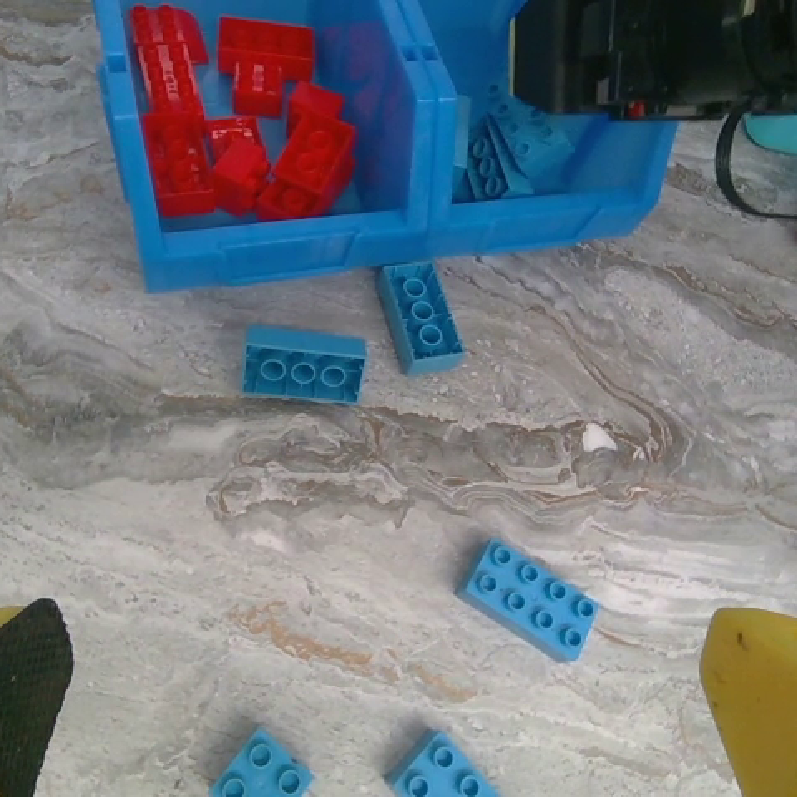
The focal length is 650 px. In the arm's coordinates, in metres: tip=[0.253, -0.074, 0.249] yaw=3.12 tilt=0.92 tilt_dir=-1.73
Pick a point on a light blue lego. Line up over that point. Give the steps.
Light blue lego: pixel (264, 771)
Going straight down, the gripper lands at: (289, 696)
Gap right in the image ≈ -0.009 m
Gap up in the image ≈ -0.030 m
Image right, in the arm's axes = (cos(yaw), sin(yaw)) = (cos(3.12), sin(3.12)) = (-1.000, 0.022)
Image up, in the arm's axes = (-sin(yaw), cos(yaw)) = (-0.022, -1.000)
Move = gap right * image right + gap up * image up = -0.009 * (-1.000, 0.022) + (-0.030) * (-0.022, -1.000) = (0.010, 0.030) m
Goal = tip + move = (0.253, -0.074) + (0.010, 0.030) = (0.263, -0.044) m
Distance to move = sqrt(0.010^2 + 0.030^2) = 0.032 m
Lined up already (within 0.02 m)? 0.032 >= 0.02, so no
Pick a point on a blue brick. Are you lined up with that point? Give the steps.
Blue brick: pixel (548, 613)
Going straight down, the gripper lands at: (289, 696)
Gap right in the image ≈ 0.124 m
Gap up in the image ≈ 0.037 m
Image right, in the arm's axes = (cos(yaw), sin(yaw)) = (cos(3.12), sin(3.12)) = (-1.000, 0.022)
Image up, in the arm's axes = (-sin(yaw), cos(yaw)) = (-0.022, -1.000)
Move = gap right * image right + gap up * image up = 0.124 * (-1.000, 0.022) + 0.037 * (-0.022, -1.000) = (-0.125, -0.034) m
Goal = tip + move = (0.253, -0.074) + (-0.125, -0.034) = (0.128, -0.108) m
Distance to move = sqrt((-0.125)^2 + (-0.034)^2) = 0.130 m
Lined up (within 0.02 m)? 0.130 >= 0.02, so no
